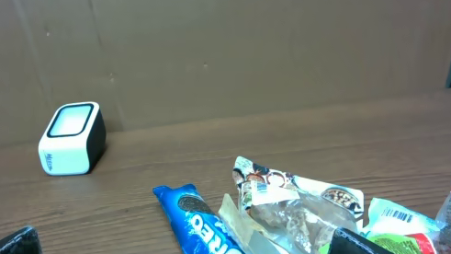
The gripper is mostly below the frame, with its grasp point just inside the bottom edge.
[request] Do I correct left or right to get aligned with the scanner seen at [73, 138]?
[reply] Left.
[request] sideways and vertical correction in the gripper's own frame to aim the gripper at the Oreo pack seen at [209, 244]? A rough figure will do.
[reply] 1 in right, 6 in down.
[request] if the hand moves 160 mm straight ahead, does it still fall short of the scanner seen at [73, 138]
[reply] Yes.
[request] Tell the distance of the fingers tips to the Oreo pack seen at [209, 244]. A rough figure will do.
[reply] 8 in.
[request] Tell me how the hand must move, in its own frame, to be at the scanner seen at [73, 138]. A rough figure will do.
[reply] 7 in left, 6 in down, 15 in forward.
